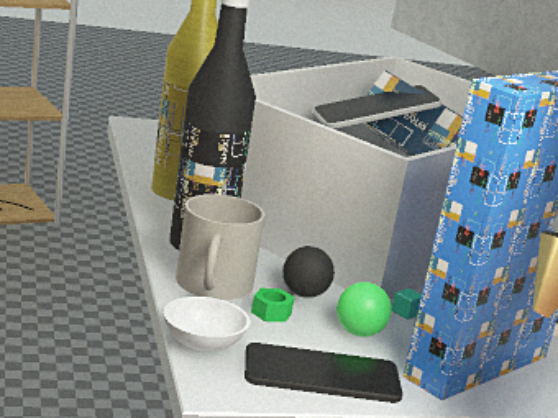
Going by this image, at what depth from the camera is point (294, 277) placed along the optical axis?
1.180m

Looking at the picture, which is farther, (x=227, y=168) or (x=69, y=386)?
(x=69, y=386)

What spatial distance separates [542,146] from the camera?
991 mm

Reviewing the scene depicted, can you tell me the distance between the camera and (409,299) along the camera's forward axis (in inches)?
46.81

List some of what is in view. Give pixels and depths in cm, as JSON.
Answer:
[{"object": "phone", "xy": [375, 107], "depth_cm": 144.3}, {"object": "ball", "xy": [363, 308], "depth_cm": 110.8}]

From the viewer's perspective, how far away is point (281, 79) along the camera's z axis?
1429mm

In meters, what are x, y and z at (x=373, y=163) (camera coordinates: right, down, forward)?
(0.102, -0.049, 1.189)

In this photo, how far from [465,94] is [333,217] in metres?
0.409

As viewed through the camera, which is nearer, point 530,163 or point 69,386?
point 530,163

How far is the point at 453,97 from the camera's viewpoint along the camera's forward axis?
156.6 cm

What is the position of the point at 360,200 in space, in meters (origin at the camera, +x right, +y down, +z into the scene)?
(0.089, -0.009, 1.210)

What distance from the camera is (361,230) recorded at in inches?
47.84

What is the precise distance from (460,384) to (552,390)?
4.27 inches

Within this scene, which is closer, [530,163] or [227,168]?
[530,163]

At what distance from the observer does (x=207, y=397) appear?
979 millimetres

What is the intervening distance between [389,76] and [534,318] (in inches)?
19.56

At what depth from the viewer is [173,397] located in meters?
1.000

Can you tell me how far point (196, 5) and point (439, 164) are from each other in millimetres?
369
